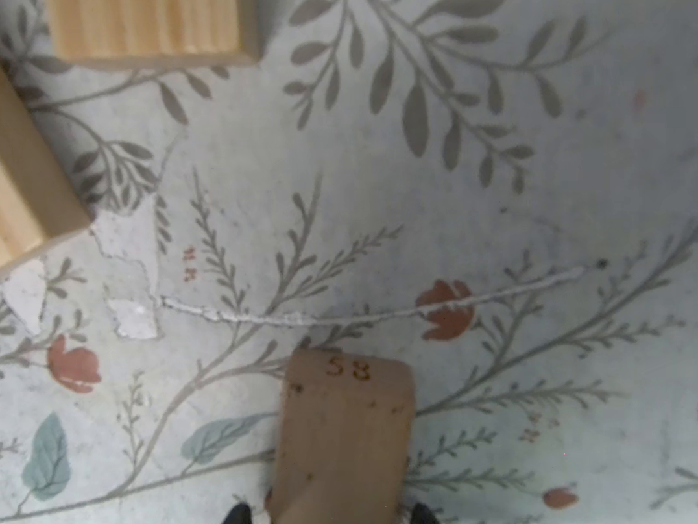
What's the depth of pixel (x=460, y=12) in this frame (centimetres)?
The estimated depth of pixel (x=460, y=12) from the camera is 7.6 centimetres.

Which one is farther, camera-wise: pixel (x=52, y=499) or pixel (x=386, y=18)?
Of pixel (x=52, y=499) and pixel (x=386, y=18), the one with the larger depth is pixel (x=52, y=499).

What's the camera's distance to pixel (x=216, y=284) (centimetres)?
Looking through the camera, pixel (x=216, y=284) is about 8.8 centimetres away.

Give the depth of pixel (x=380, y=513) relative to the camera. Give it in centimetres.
The z-distance from the camera to pixel (x=380, y=513) is 8.3 centimetres.

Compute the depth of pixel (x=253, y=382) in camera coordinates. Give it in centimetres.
The distance from the camera to pixel (x=253, y=382) comes out to 9.3 centimetres.

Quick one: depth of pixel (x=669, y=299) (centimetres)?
Pixel (x=669, y=299) lies at roughly 8.7 centimetres from the camera.

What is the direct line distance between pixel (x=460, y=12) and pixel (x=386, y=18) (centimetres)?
The direct distance between pixel (x=460, y=12) and pixel (x=386, y=18) works out to 1.2 centimetres.

